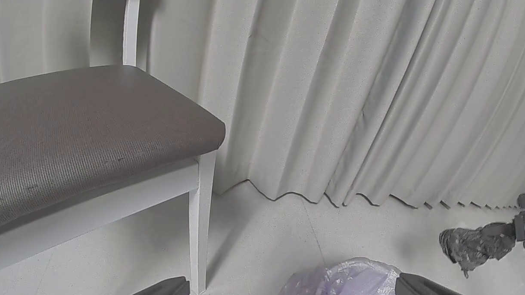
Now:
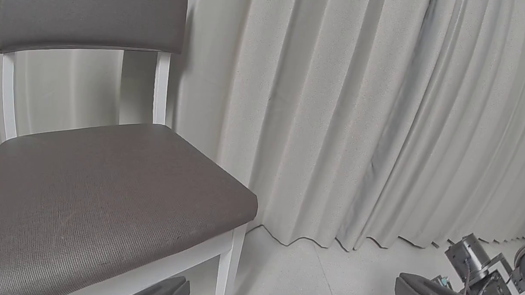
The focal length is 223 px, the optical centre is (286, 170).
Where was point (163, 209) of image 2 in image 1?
[109, 131]
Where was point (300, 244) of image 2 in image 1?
[287, 199]
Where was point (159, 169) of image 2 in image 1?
[116, 98]
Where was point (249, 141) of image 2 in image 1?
[229, 85]
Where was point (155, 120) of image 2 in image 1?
[126, 61]
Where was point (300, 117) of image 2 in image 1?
[285, 60]
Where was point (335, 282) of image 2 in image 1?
[323, 238]
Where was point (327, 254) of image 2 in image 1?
[316, 209]
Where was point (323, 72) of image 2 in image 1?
[309, 10]
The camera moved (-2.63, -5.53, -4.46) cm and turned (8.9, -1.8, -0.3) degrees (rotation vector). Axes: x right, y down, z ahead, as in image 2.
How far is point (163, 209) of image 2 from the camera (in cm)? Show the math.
Same point in image 1: (109, 131)
Lens distortion: too large to triangulate
Depth by eye ≈ 23.6 cm
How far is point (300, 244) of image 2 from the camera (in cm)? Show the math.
Same point in image 1: (287, 199)
Lens distortion: small
Corrected for the turn = (287, 199) rotated by (-8.9, 1.8, 0.3) degrees = (294, 235)
Shift in y = 235 - 244 = -9 px, too small to triangulate
Depth by eye ≈ 89.2 cm
